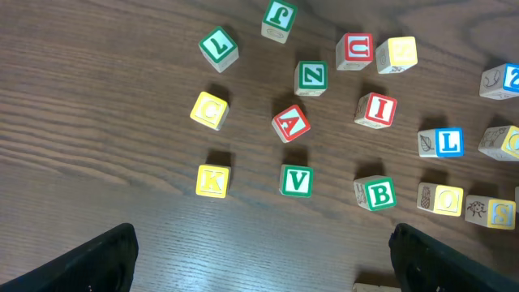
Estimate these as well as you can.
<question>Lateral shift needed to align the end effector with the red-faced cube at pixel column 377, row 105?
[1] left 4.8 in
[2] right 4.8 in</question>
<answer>[2] right 4.8 in</answer>
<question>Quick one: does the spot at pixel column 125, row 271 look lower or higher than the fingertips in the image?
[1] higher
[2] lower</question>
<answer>[2] lower</answer>
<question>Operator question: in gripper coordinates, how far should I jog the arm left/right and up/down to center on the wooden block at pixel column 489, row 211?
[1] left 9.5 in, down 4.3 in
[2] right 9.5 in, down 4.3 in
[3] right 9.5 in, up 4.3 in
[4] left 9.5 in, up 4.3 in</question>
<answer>[2] right 9.5 in, down 4.3 in</answer>
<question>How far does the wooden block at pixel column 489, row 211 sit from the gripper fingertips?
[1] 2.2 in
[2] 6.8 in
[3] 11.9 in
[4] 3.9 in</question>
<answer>[3] 11.9 in</answer>
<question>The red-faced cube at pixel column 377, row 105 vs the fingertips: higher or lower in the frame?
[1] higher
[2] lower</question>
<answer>[1] higher</answer>
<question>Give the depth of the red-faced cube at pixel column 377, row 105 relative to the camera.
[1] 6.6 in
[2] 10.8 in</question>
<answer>[2] 10.8 in</answer>
